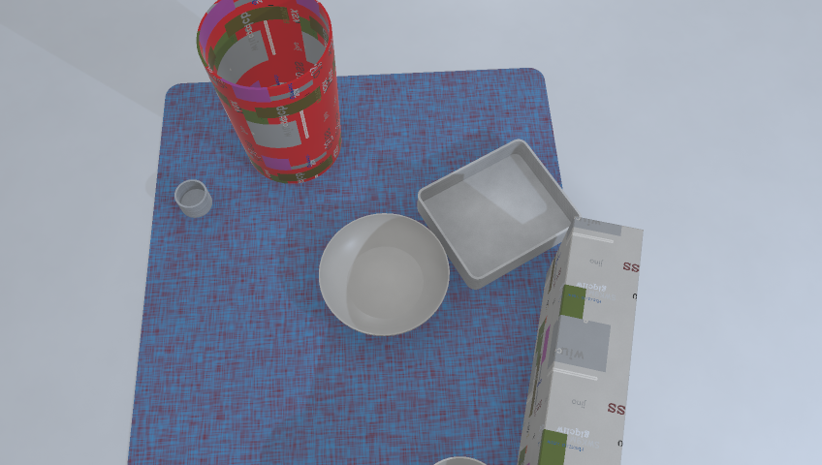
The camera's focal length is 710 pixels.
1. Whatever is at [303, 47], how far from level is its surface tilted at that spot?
~88 degrees
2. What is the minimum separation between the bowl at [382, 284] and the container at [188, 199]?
~13.4 centimeters
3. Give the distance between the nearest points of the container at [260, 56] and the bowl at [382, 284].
~7.4 centimeters
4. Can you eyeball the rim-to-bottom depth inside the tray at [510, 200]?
~2.5 centimeters
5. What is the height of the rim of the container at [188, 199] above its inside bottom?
~1.6 centimeters
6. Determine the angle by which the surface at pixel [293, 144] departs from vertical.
~2 degrees
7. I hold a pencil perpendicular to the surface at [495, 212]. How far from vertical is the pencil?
~0 degrees
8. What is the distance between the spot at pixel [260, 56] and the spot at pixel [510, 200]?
~28.3 centimeters
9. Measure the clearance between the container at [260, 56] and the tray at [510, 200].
~9.8 centimeters
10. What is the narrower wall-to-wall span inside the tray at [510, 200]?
~10.4 centimeters
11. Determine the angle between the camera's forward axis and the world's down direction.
~24 degrees
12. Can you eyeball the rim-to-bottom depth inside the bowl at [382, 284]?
~2.5 centimeters
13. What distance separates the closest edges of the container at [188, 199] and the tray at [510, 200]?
~20.6 centimeters
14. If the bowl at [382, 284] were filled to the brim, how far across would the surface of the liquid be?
~11.8 centimeters
